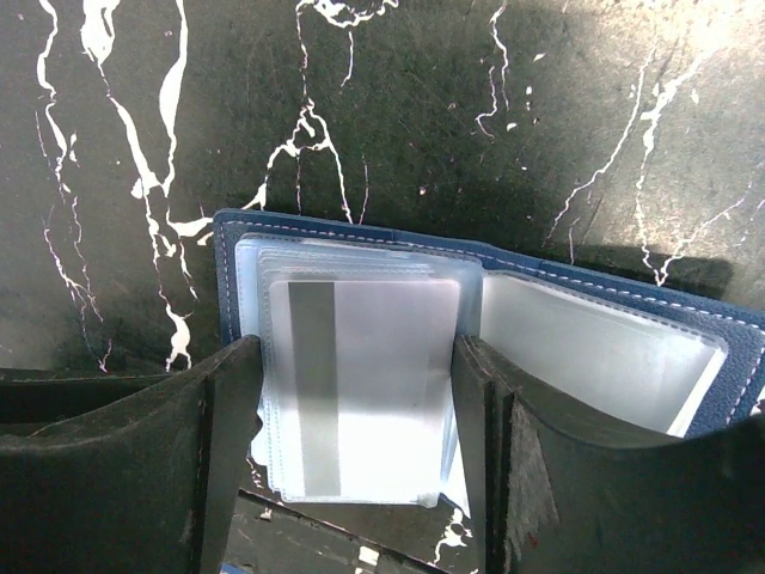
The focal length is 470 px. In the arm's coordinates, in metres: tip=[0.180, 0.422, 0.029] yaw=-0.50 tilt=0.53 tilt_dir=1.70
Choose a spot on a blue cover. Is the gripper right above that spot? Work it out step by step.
Blue cover: pixel (729, 401)
Where the gripper would land: (357, 344)
Error right in the picture ≈ 0.108 m
Error up in the picture ≈ -0.003 m
Picture right, in the arm's axes = (cos(yaw), sin(yaw)) = (cos(-0.50), sin(-0.50)) = (0.878, -0.479)
Picture up, in the arm's axes = (-sin(yaw), cos(yaw)) = (0.479, 0.878)
Move = error right * picture right + error up * picture up = 0.108 * (0.878, -0.479) + (-0.003) * (0.479, 0.878) = (0.093, -0.054) m
Target = tip + move = (0.180, 0.422) + (0.093, -0.054) = (0.273, 0.368) m
Length of the move = sqrt(0.093^2 + (-0.054)^2) = 0.108 m
Lined up (within 0.02 m)? 0.108 >= 0.02, so no
